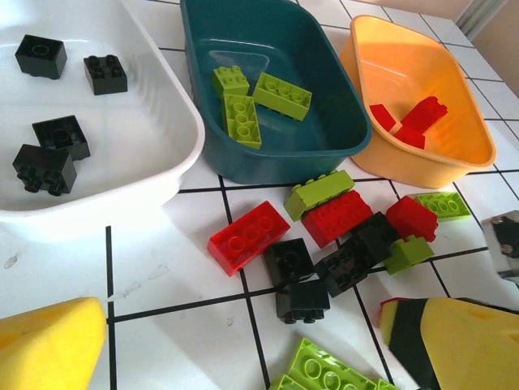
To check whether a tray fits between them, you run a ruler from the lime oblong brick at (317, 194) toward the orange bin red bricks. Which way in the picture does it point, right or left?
right

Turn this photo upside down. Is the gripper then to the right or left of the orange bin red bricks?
right

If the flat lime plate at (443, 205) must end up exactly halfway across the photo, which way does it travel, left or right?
left

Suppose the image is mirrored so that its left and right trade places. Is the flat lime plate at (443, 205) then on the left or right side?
left

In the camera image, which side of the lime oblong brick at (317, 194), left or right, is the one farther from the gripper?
right

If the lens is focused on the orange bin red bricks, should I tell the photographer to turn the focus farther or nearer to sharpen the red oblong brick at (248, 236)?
nearer

